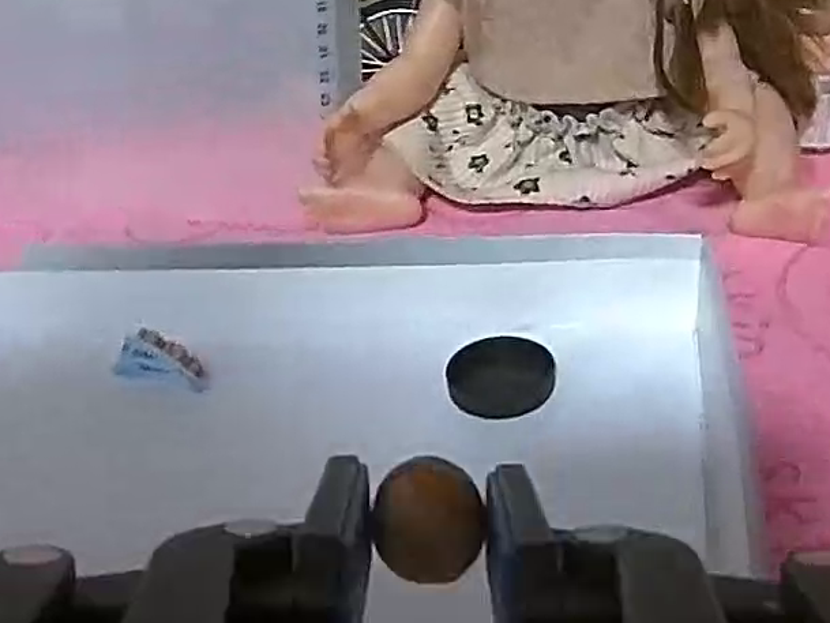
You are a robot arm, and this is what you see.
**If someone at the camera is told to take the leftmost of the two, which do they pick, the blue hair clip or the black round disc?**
the blue hair clip

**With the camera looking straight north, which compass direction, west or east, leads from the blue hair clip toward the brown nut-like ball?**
east

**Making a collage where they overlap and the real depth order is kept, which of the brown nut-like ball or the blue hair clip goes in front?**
the brown nut-like ball

